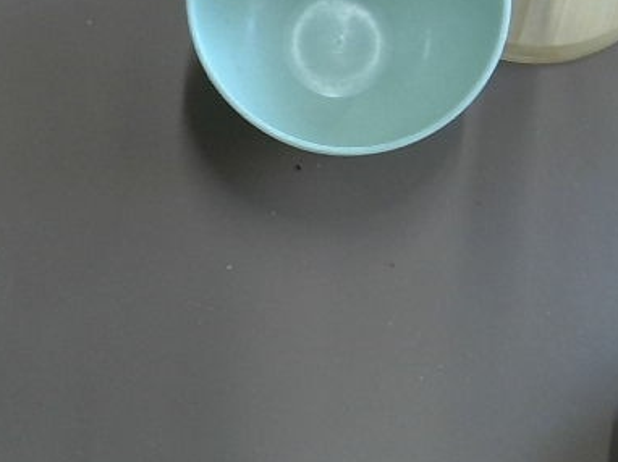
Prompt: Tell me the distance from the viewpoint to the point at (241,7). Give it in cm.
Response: 34.9 cm.

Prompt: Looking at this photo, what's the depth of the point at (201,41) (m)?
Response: 0.311 m.

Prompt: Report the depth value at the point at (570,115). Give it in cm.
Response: 37.4 cm.

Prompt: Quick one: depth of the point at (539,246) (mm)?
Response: 367 mm.

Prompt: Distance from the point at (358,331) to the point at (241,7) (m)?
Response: 0.162 m.

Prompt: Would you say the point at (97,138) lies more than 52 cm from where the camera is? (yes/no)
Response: No.

